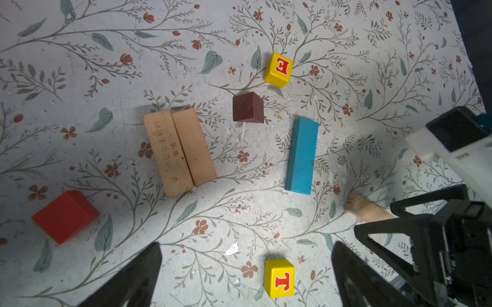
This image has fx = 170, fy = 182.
Prompt: camera to the red cube @ (69, 213) distance pls
I need it in inches. Leave out the unit.
Response: 5.8

Prompt: Is the gripper currently to the right of the red cube @ (69, 213), so that it must move left? (yes/no)
Response: yes

Prompt: In the image from the wrist camera, what shift lines the gripper up on the yellow cube @ (279, 269) in inches? Leave out the unit. Positive means right and up.
Response: (+1.5, -4.1)

Prompt: what's the forward distance to the yellow cube @ (279, 269) from the fingertips along the approach axis
I need it in inches. Leave out the unit.
Response: 2.2

